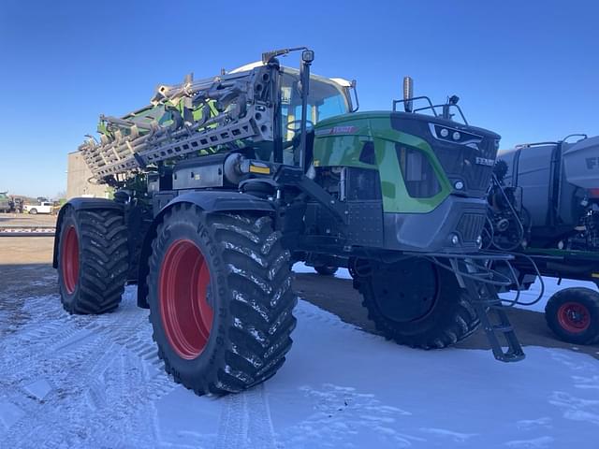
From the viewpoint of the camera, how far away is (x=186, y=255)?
416cm

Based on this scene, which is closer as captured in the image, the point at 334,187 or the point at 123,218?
the point at 334,187

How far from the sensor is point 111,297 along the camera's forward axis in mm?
5922

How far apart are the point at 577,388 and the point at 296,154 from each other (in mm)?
3183

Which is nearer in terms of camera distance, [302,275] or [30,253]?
[302,275]

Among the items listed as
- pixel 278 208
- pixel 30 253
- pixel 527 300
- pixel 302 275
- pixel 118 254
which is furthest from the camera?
pixel 30 253

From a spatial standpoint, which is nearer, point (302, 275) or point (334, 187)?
point (334, 187)

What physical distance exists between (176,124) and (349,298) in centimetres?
409

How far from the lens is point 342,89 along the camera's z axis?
5422 mm

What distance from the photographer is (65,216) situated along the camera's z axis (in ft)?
21.4

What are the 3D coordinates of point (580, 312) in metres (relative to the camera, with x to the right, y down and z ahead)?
(3.47, 1.09, 5.86)

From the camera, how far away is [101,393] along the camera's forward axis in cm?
345

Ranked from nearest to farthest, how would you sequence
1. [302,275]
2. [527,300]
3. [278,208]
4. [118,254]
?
[278,208]
[118,254]
[527,300]
[302,275]

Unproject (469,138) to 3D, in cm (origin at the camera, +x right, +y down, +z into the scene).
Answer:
(144, -73, 403)

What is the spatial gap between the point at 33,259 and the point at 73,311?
24.5 ft

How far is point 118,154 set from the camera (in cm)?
697

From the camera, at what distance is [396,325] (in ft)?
16.6

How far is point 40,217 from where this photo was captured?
42.8 m

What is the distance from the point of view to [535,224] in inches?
262

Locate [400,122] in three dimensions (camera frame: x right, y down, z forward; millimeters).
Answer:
(838, -854, 3957)

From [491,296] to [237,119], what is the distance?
2.75 meters

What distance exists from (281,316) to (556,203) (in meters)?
4.90

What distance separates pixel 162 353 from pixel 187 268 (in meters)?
0.75
